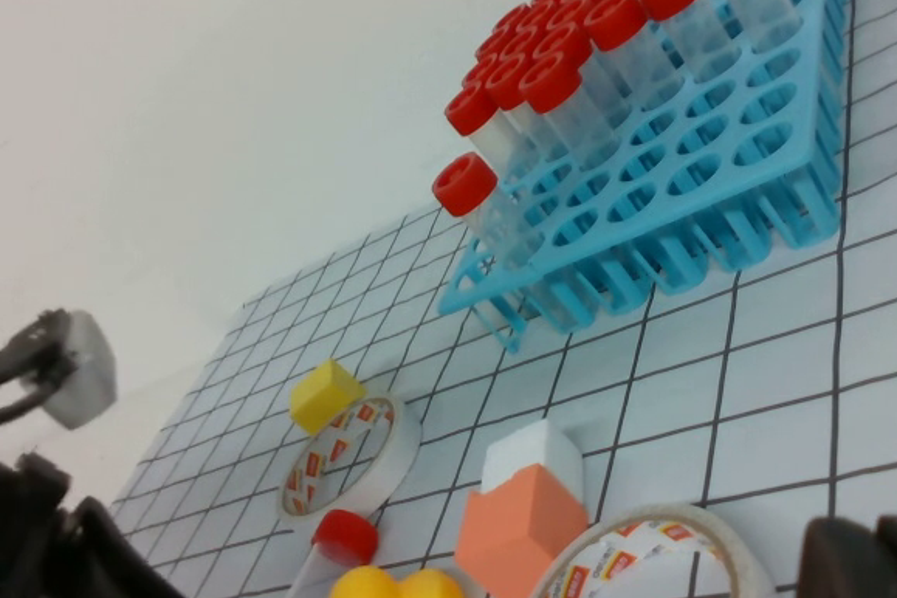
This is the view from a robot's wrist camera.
**Question:** Of the two, the yellow block and the tape roll, which is closest to the camera?
**Answer:** tape roll

**Question:** Would a 11cm slot accommodate the yellow block widthwise? True or false?
**Answer:** true

